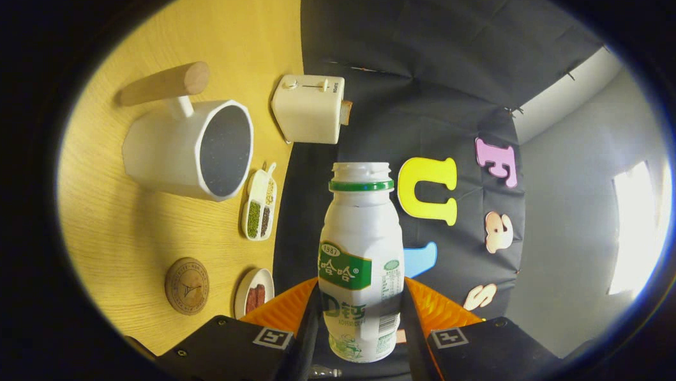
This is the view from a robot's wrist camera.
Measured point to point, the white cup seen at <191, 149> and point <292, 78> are 460 mm apart.
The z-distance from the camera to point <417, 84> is 900 mm.
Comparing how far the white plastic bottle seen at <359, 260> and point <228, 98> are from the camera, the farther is point <228, 98>.
